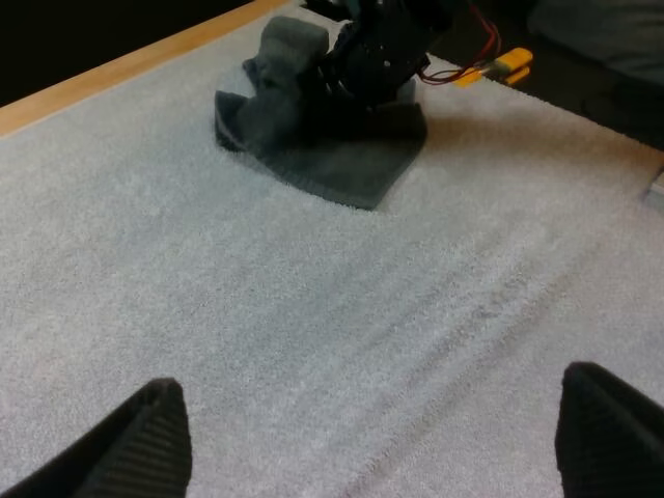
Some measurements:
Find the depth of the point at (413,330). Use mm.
481 millimetres.
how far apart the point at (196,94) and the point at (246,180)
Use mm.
163 millimetres.
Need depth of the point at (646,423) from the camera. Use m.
0.077 metres.
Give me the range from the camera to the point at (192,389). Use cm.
44.2 centimetres.
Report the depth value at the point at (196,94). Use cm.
70.3 centimetres.
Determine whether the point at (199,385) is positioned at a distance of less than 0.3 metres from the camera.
No.
